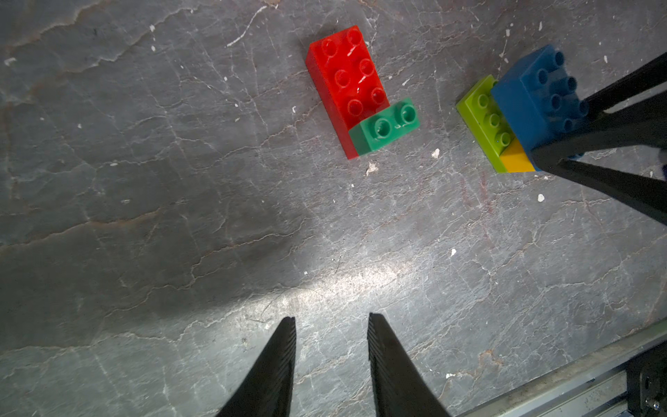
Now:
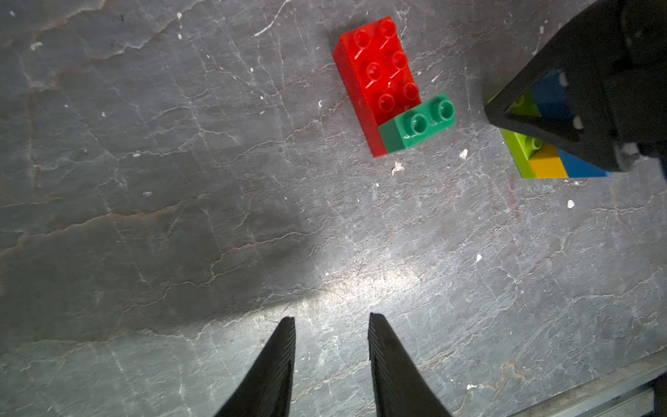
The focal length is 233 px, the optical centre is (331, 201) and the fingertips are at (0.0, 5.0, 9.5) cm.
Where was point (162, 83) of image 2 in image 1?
[137, 94]
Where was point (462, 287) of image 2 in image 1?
[438, 281]
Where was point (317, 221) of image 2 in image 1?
[294, 223]
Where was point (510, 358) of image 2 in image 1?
[487, 347]
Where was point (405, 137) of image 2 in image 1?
[370, 141]
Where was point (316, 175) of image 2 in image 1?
[292, 178]
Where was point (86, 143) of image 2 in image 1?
[63, 154]
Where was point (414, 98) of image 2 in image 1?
[382, 102]
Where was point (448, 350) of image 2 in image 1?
[426, 341]
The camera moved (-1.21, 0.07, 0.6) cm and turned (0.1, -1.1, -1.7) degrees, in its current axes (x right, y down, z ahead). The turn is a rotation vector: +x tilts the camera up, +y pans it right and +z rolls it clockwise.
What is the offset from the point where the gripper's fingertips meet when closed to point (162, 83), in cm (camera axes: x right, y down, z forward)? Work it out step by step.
Match in image 1: (137, 94)
Lens distortion: small
Without the rotation = (137, 94) rotated by (-0.1, 1.1, 1.7) degrees = (148, 91)
Parallax in x = 148 - 162 = -14 px
Pixels from centre = 148 - 331 = -183 px
Depth = (focal length × move right - pixels from centre × move ahead) / parallax = (233 × (-1.21) - (-183) × 0.6) / (-14) = (-281.93 - (-109.8)) / (-14) = -172.13 / (-14) = 12.3 cm
Right of the camera ≈ -9.0 cm
Down from the camera ≈ -5.8 cm
From the fingertips = (right, down, depth) - fingertips = (-9.0, -5.8, 12.3) - (0.0, 5.0, 9.5) = (-9.0, -10.8, 2.8) cm
If I closed now, would that point be between the fingertips? no
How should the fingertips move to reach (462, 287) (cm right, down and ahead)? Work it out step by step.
Match in image 1: (438, 281)
Lens distortion: small
Without the rotation = (438, 281) rotated by (-0.1, 1.1, 1.7) degrees = (441, 285)
Parallax in x = 441 - 462 = -21 px
Pixels from centre = 441 - 331 = 110 px
Depth = (focal length × move right - pixels from centre × move ahead) / parallax = (233 × (-1.21) - 110 × 0.6) / (-21) = (-281.93 - 66) / (-21) = -347.93 / (-21) = 16.6 cm
Right of the camera ≈ 9.3 cm
Down from the camera ≈ 5.8 cm
From the fingertips = (right, down, depth) - fingertips = (9.3, 5.8, 16.6) - (0.0, 5.0, 9.5) = (9.3, 0.8, 7.1) cm
If I closed now, would that point be between the fingertips? no
